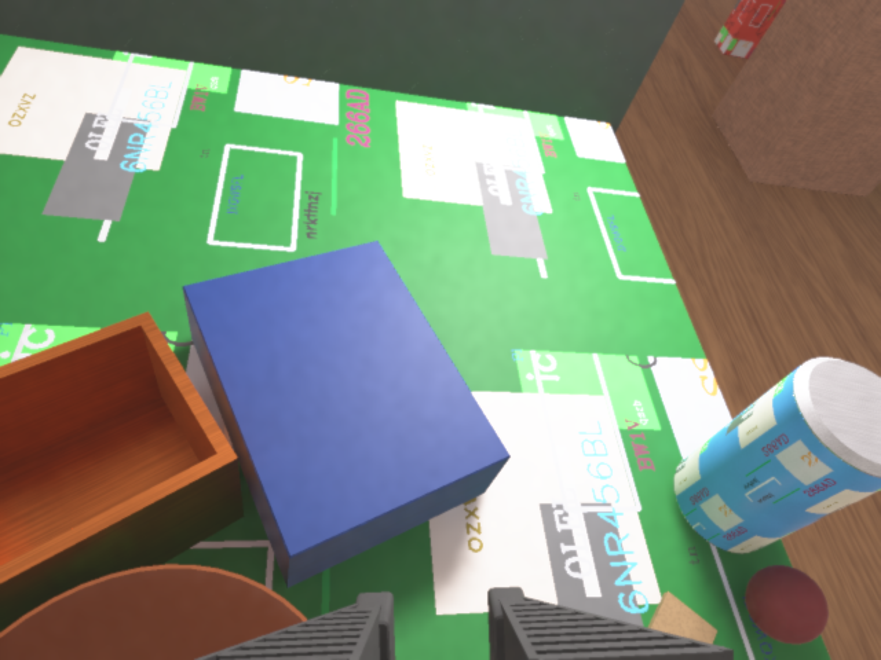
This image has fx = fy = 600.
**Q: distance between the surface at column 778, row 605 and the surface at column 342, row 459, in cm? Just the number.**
24.2

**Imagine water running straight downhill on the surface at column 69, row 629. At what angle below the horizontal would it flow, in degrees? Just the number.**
69

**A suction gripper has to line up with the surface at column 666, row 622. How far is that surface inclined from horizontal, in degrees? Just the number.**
0

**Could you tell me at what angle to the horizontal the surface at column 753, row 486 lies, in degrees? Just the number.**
90

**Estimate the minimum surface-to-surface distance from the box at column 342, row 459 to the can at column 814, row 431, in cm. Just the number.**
12.3

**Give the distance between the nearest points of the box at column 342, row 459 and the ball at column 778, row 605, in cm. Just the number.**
15.4

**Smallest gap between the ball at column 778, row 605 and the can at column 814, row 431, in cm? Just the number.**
1.2

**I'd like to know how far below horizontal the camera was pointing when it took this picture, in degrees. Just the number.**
51

